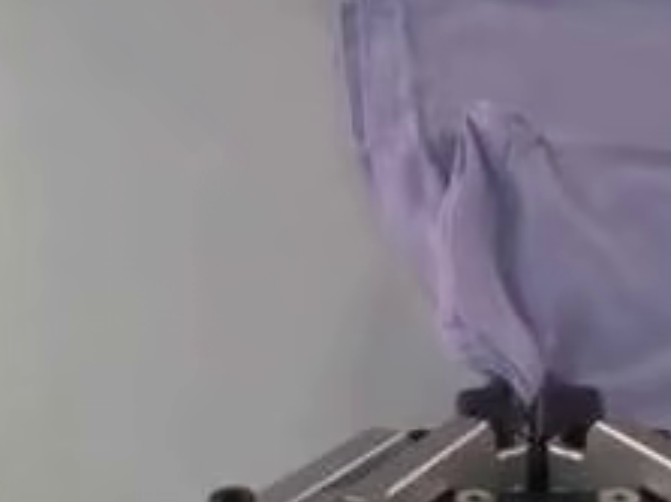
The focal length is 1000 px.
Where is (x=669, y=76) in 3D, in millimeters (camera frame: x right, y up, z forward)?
(119, 62, 338)

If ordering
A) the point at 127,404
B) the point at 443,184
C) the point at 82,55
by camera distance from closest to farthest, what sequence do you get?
the point at 127,404, the point at 443,184, the point at 82,55

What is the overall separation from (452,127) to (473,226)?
63 mm

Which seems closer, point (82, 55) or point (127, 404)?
point (127, 404)

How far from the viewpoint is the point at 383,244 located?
280mm

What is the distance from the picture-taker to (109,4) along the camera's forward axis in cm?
37.8

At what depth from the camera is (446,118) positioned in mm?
318

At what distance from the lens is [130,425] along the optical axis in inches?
9.24

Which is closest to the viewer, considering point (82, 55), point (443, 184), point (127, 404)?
point (127, 404)

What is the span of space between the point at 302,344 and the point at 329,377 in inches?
0.49

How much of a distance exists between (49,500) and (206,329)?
0.056m

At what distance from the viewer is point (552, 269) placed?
0.888ft

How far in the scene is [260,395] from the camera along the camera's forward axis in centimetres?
24.1

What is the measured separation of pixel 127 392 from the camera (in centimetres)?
24.1

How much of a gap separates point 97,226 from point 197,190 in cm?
3.0

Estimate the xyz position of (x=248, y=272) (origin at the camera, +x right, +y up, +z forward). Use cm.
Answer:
(-2.2, -0.5, 27.2)

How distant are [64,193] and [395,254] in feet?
0.318

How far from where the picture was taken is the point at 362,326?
10.14 inches

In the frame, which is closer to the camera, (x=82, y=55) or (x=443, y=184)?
(x=443, y=184)

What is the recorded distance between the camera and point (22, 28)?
363mm

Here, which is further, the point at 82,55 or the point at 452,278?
the point at 82,55

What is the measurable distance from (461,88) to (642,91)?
0.063 metres

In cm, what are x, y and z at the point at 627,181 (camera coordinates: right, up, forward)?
(8.7, 2.0, 28.6)
